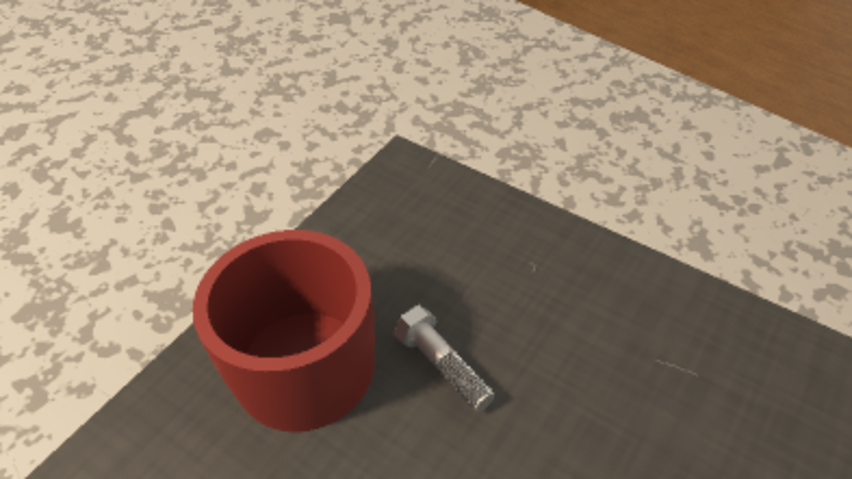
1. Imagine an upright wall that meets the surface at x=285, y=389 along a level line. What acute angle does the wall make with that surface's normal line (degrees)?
88 deg.
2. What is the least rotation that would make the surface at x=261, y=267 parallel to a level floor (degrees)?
88 deg.
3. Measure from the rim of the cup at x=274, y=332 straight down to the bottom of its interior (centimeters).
4 cm.
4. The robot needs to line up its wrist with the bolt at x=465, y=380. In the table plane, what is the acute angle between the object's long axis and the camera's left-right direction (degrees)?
53 deg.
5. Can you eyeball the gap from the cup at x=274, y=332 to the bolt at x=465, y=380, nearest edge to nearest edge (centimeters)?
1 cm.
